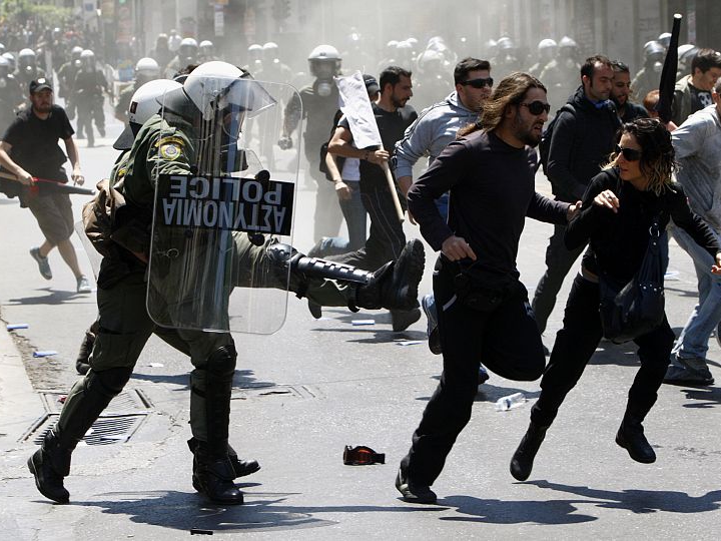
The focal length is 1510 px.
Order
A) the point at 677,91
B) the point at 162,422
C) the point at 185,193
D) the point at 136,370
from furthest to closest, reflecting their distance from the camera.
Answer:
1. the point at 677,91
2. the point at 136,370
3. the point at 162,422
4. the point at 185,193

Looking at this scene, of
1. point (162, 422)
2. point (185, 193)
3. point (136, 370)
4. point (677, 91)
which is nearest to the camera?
point (185, 193)

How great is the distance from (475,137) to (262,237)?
2.72ft

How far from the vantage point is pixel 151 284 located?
17.4 feet

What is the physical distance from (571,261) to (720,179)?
1.03m

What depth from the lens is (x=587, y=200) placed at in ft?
18.2

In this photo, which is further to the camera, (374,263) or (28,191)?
(28,191)

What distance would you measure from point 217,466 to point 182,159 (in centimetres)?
112

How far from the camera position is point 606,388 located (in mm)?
7477

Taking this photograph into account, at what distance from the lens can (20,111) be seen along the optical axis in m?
11.8

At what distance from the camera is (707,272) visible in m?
7.76

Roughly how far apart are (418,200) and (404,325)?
4.05m

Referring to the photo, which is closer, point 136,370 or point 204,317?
point 204,317

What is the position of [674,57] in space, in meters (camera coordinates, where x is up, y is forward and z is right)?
(1.11, 7.89, 1.64)

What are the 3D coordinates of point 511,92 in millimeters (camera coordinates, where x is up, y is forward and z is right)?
(622, 5278, 527)

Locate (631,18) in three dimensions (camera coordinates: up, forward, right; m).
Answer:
(5.24, 31.36, 5.63)

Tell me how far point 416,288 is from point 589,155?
9.61ft

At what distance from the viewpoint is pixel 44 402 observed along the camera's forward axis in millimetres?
7698

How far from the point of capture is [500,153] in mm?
5305

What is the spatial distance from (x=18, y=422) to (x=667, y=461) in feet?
10.3

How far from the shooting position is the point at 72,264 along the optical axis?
37.6 feet

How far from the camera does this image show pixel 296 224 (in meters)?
15.9

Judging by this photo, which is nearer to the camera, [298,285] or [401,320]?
[298,285]
